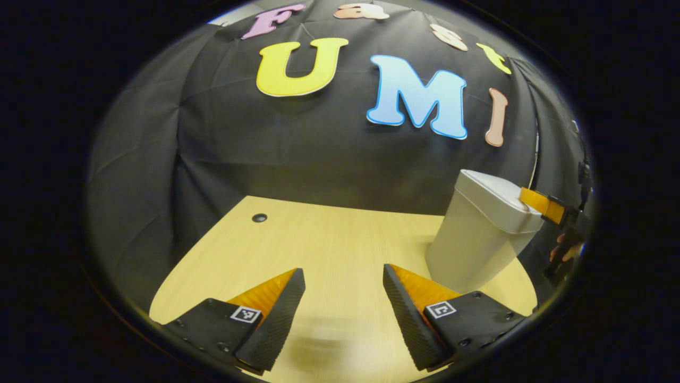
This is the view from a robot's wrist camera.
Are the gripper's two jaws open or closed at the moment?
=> The jaws are open, with a clear gap between them.
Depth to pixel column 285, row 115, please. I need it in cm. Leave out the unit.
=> 50.3
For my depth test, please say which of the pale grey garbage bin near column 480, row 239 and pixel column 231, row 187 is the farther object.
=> pixel column 231, row 187
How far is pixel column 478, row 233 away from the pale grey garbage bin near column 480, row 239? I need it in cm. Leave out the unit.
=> 1.5
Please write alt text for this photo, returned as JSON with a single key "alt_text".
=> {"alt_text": "Fisheye view of a gripper over a wooden table with a pale grey bin, in front of a dark cloth backdrop with colourful letters spelling Fast UMI."}
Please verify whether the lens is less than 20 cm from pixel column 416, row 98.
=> Nope.
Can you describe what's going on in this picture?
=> A fisheye camera looks over a light wooden tabletop, with two black and orange gripper fingers reaching in from the bottom. A pale grey bin stands on the right, with another orange-tipped black device beside it. Behind the table hangs dark fabric decorated with colourful letters reading "Fast UMI".
